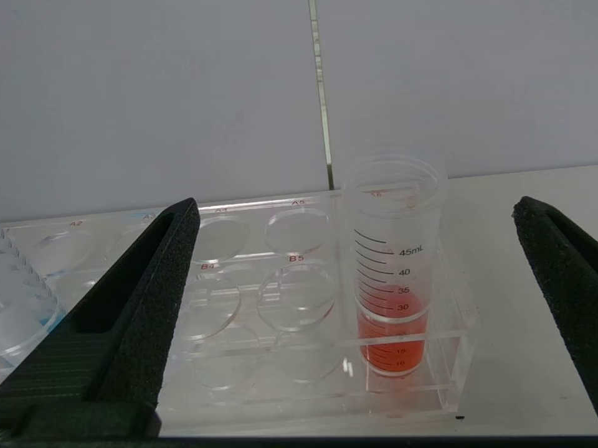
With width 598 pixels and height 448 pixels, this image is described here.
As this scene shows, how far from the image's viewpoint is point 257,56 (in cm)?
25.2

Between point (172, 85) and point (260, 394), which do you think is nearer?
point (260, 394)

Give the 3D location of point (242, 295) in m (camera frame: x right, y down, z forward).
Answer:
(-0.033, 0.043, 0.244)

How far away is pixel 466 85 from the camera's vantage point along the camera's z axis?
0.261 metres

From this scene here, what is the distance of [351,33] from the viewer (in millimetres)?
241

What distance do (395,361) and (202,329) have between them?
113mm

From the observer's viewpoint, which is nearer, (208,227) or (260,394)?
(260,394)

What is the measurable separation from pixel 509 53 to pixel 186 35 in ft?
0.662

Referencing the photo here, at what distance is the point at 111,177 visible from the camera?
318 mm

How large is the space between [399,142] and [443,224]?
0.225 ft

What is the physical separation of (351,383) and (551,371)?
103 millimetres

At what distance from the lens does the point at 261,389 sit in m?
0.207

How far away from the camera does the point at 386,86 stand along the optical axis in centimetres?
26.3

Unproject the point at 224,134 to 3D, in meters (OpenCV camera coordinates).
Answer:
(-0.052, -0.064, 0.289)

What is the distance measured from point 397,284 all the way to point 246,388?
118 mm

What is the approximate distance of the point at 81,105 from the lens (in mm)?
278

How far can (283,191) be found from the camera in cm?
32.0

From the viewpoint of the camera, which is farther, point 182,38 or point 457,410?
point 182,38

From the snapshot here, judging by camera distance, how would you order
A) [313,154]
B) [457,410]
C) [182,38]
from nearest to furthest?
[457,410] < [182,38] < [313,154]

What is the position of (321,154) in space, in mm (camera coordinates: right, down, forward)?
(17, -52, 298)

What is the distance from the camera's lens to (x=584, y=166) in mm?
301

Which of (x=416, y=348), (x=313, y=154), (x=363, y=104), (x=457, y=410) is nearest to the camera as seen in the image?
(x=416, y=348)
